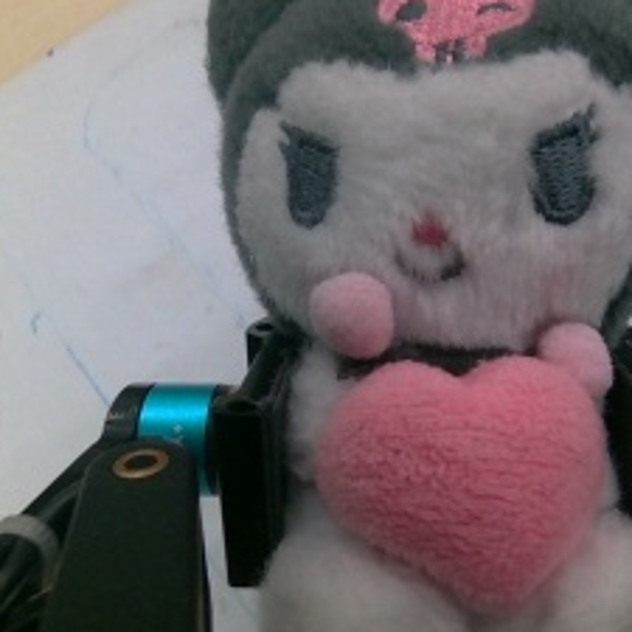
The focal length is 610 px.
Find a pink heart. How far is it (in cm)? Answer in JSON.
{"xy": [464, 459], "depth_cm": 5.3}
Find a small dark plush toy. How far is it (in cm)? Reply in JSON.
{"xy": [456, 181], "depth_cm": 5.9}
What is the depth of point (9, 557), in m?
0.063
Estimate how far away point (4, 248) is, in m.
0.233
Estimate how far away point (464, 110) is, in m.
0.058
